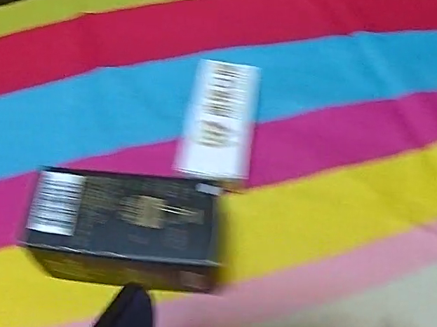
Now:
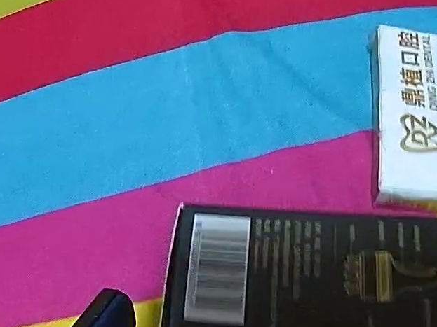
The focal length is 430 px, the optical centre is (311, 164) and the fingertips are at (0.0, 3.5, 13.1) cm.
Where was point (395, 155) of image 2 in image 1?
[190, 147]
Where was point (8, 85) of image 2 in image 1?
out of view
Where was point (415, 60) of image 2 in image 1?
[225, 84]
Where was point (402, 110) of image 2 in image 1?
[202, 118]
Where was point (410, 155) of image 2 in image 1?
[203, 147]
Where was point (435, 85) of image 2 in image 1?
[237, 101]
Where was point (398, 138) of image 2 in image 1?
[195, 136]
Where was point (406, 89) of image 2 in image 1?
[211, 104]
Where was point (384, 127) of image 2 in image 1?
[186, 129]
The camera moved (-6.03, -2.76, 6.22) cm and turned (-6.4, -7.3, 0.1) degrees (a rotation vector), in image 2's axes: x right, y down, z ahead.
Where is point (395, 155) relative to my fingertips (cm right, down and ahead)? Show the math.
Same point in image 1: (190, 147)
Lens distortion: small
Without the rotation = (190, 147) rotated by (6.4, 7.3, -0.1) degrees = (246, 100)
Disparity in x = 246 − 395 = -149 px
Pixels from centre = 246 − 311 = -65 px
Depth = (focal length × move right − pixels from centre × move ahead) ÷ disparity = (430 × (-6.03) − (-65) × 6.22) ÷ (-149) = (-2592.9 − (-404.3)) ÷ (-149) = -2188.6 ÷ (-149) = 14.7 cm
Right of the camera = (x − centre x) × depth ÷ focal length = (395 − 311) × 14.7 ÷ 430 = 2.9 cm
Down from the camera = (y − centre y) × depth ÷ focal length = (155 − 164) × 14.7 ÷ 430 = -0.3 cm
From the fingertips = (right, down, depth) − fingertips = (2.9, -0.3, 14.7) − (0.0, 3.5, 13.1) = (2.9, -3.8, 1.6) cm
Between the fingers? no
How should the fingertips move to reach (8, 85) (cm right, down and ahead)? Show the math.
Same point in image 1: out of view, so can't triangulate
Estimated depth ≈ 16.4 cm
Right of the camera ≈ -14.4 cm
Down from the camera ≈ -3.7 cm
From the fingertips = (right, down, depth) − fingertips = (-14.4, -3.7, 16.4) − (0.0, 3.5, 13.1) = (-14.4, -7.2, 3.3) cm
Between the fingers? no
